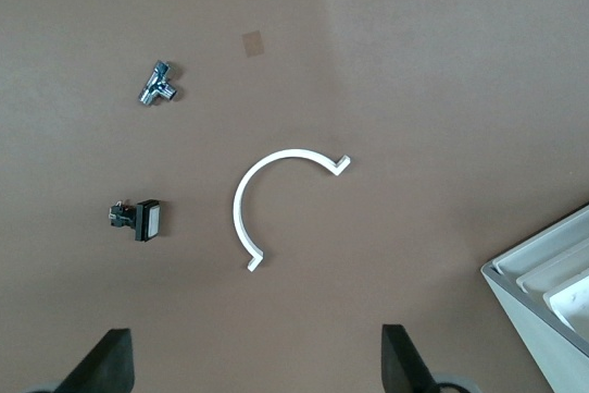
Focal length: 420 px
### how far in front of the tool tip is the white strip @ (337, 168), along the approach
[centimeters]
38.5 centimeters from the fingertips.

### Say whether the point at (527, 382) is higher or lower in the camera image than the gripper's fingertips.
In the camera image, the point at (527, 382) appears lower than the gripper's fingertips.

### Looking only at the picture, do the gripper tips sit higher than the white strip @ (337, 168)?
No.

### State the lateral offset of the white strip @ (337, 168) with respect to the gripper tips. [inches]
3.0 inches to the right, roughly.

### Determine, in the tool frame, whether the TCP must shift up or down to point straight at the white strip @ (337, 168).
It's up.

